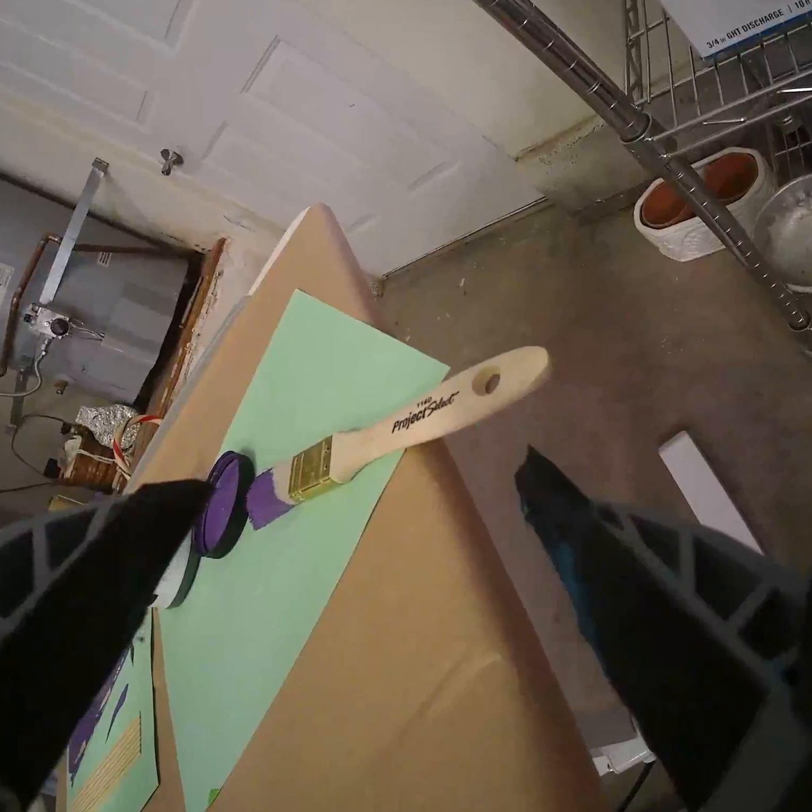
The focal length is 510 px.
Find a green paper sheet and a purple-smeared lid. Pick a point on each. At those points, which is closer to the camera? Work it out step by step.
Green paper sheet: at (329, 375), depth ≈ 29.8 cm
Purple-smeared lid: at (221, 525), depth ≈ 33.0 cm
Depths: 29.8 < 33.0
Closer to the camera: green paper sheet
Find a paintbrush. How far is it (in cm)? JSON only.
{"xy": [489, 386], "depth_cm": 18.1}
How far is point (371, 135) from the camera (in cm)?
125.8
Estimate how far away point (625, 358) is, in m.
0.981
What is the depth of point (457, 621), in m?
0.156
